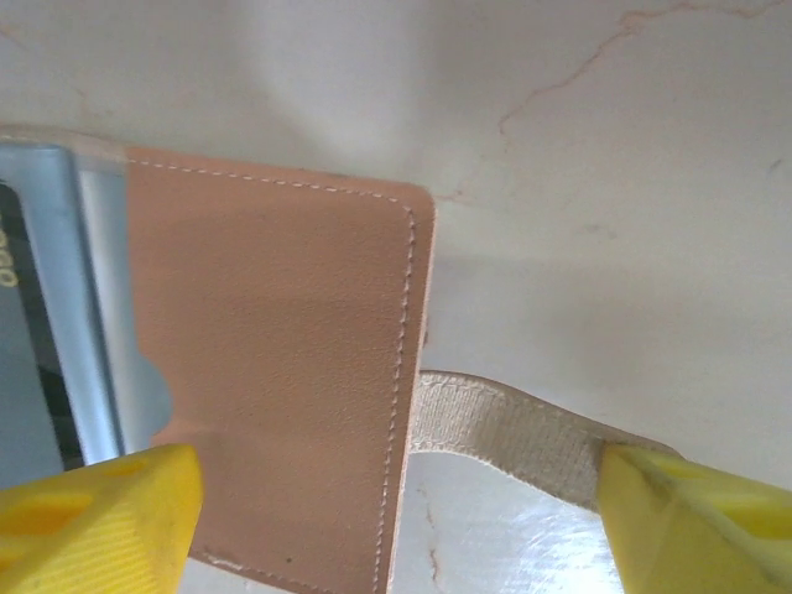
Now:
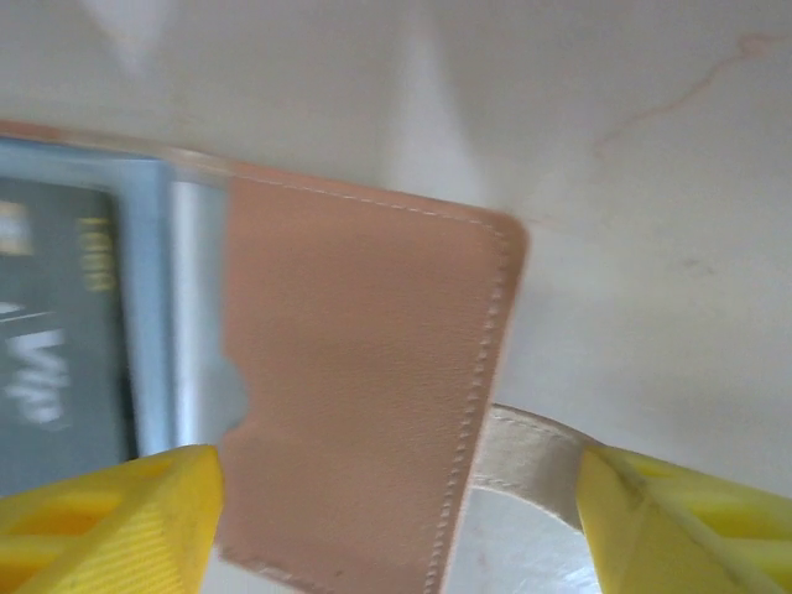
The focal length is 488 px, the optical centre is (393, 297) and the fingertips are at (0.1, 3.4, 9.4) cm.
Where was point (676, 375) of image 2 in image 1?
[587, 328]
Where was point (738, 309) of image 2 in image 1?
[639, 269]
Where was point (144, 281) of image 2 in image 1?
[63, 275]
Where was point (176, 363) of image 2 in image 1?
[108, 356]
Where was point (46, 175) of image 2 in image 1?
out of view
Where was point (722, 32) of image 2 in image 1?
[607, 10]
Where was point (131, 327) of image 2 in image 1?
[52, 322]
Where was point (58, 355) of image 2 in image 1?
out of view
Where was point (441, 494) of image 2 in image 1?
[379, 473]
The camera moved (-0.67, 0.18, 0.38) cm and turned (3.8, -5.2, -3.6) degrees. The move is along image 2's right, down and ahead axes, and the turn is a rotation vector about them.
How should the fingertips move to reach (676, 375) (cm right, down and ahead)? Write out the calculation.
In image 1: (587, 328)
Lens distortion: small
Corrected for the turn = (587, 328) rotated by (-3.8, 5.2, 3.6) degrees = (639, 377)
Parallax in x = 639 - 676 = -37 px
Pixels from centre = 639 - 393 = 246 px
Depth = (focal length * move right - pixels from centre * move ahead) / parallax = (488 * (-0.67) - 246 * 0.38) / (-37) = (-326.96 - 93.48) / (-37) = -420.44 / (-37) = 11.4 cm
Right of the camera = (x - centre x) * depth / focal length = (676 - 393) * 11.4 / 488 = 6.6 cm
Down from the camera = (y - centre y) * depth / focal length = (375 - 297) * 11.4 / 488 = 1.8 cm
From the fingertips = (right, down, depth) - fingertips = (6.6, 1.8, 11.4) - (0.1, 3.4, 9.4) = (6.5, -1.6, 2.0) cm
Between the fingers? no
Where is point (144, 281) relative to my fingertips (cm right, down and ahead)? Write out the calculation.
In image 1: (63, 275)
Lens distortion: small, but the parallax is too slight for a reliable depth
Depth ~ 10.4 cm
Right of the camera = (x - centre x) * depth / focal length = (144 - 393) * 10.4 / 488 = -5.3 cm
Down from the camera = (y - centre y) * depth / focal length = (281 - 297) * 10.4 / 488 = -0.3 cm
From the fingertips = (right, down, depth) - fingertips = (-5.3, -0.3, 10.4) - (0.1, 3.4, 9.4) = (-5.4, -3.7, 1.0) cm
Between the fingers? no
